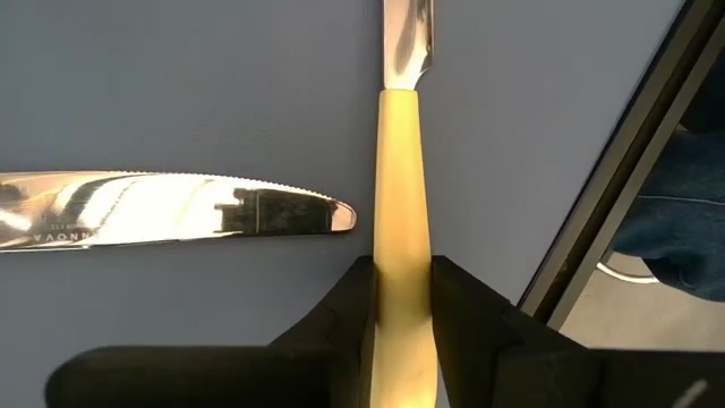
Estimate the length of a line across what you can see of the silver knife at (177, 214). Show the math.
Real size ≈ 1.7 cm
Edges: (176, 173), (178, 240)
Apparent size = √((178 − 176)² + (240 − 173)²) = 67 px
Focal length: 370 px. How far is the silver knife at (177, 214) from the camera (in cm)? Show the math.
Distance = focal length × real size ÷ apparent size = 370 × 1.7 ÷ 67 = 9.4 cm
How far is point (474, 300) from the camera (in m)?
0.08
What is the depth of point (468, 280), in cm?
8.7
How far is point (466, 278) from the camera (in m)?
0.09
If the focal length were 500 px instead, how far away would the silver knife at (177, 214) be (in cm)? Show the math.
Distance = focal length × real size ÷ apparent size = 500 × 1.7 ÷ 67 = 12.7 cm
